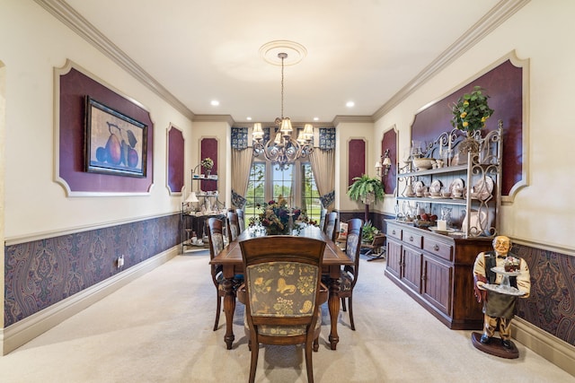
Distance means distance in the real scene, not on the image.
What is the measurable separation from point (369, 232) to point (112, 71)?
16.2ft

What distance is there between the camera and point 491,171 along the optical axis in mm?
2629

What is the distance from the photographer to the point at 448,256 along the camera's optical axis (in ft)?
8.60

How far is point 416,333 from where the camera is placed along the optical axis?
248 centimetres

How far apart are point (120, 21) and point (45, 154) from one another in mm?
1540

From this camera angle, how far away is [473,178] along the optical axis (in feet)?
9.54

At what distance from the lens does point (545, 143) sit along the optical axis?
2158 mm

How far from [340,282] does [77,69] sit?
11.2 feet

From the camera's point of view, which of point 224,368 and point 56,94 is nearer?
point 224,368

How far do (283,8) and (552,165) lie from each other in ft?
8.64

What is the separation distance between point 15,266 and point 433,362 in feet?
11.1

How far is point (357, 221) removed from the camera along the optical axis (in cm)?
271

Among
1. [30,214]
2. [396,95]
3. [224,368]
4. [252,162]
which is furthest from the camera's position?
[252,162]

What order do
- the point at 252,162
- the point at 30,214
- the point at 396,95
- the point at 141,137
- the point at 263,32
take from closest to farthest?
1. the point at 30,214
2. the point at 263,32
3. the point at 141,137
4. the point at 396,95
5. the point at 252,162

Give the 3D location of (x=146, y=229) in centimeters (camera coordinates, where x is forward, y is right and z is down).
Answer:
(424, -220, 59)

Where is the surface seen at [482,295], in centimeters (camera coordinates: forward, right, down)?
(224, 161, 86)

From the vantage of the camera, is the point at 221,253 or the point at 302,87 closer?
the point at 221,253

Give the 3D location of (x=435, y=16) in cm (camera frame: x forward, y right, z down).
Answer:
(265, 145, -172)

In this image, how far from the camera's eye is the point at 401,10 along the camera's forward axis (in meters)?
2.56

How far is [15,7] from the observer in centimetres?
217

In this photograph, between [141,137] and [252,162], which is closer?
[141,137]

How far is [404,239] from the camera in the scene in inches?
140

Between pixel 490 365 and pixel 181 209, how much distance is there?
207 inches
